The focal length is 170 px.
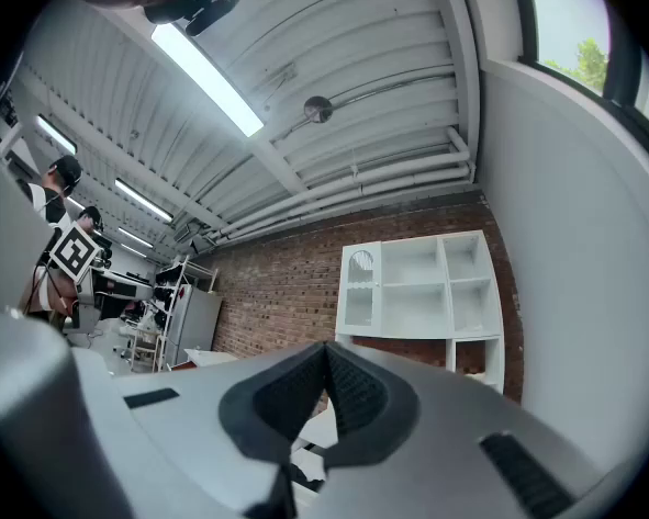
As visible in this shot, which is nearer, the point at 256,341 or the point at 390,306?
the point at 390,306

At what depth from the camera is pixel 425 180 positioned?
1239 mm

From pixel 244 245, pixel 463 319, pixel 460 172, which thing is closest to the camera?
pixel 463 319

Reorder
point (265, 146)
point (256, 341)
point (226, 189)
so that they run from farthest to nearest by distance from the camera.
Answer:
point (226, 189)
point (256, 341)
point (265, 146)

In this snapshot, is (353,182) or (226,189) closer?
(353,182)

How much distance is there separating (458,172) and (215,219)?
366.4cm

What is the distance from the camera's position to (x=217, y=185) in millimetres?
2156

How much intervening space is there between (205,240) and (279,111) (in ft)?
9.472

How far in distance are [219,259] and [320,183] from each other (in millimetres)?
2604

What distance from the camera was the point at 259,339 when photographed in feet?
5.703

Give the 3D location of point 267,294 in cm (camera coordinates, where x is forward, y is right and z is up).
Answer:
(197.7, -70.9, -43.6)

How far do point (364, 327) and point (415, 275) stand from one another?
579 mm

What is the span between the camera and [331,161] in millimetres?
1717

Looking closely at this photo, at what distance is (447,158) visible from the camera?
1010 mm

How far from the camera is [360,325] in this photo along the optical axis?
3.225 ft

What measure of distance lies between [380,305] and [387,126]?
1.569 meters

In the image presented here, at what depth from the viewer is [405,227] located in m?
1.458

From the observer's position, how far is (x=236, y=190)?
222.3 centimetres

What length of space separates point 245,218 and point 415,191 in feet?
6.991

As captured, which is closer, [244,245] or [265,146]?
[265,146]

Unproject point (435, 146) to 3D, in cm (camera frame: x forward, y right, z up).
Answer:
(129.0, 110.8, 113.9)

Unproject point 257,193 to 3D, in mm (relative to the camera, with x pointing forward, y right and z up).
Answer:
(2256, -984, 969)

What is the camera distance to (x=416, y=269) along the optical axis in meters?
1.191
